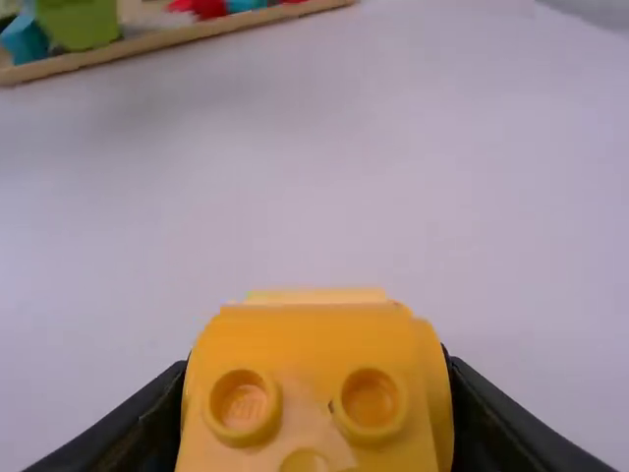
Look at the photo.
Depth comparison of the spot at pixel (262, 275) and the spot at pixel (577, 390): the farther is the spot at pixel (262, 275).
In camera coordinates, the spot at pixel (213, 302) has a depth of 7.1 in.
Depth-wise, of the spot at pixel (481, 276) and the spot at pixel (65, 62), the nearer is the spot at pixel (481, 276).
